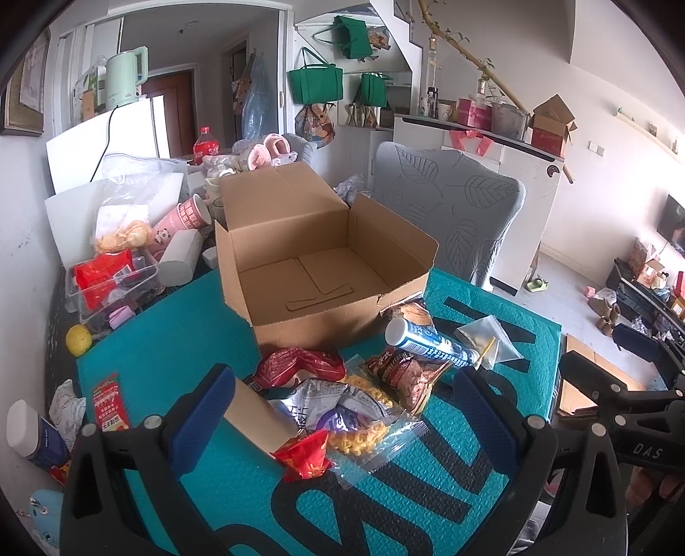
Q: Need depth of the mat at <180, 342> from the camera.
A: 33.2 cm
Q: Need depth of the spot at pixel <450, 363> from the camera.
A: 25.7 cm
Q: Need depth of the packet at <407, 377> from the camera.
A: 25.0 cm
